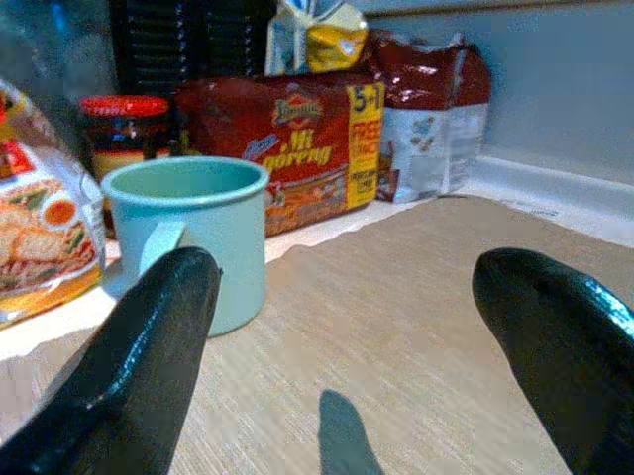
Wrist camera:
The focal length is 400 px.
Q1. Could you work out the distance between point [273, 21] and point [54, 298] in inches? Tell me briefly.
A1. ~15.0 inches

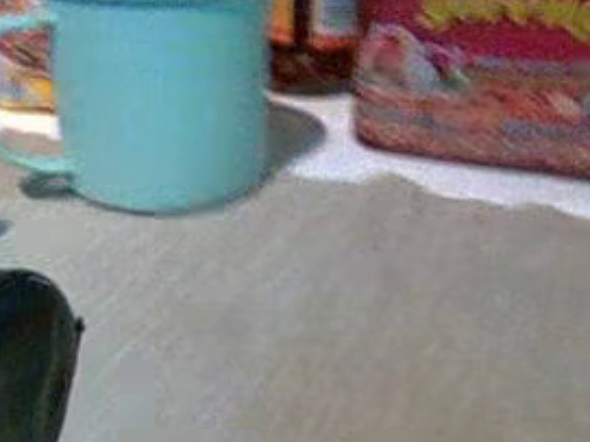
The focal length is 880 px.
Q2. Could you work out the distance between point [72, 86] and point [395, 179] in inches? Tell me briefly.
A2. ~4.8 inches

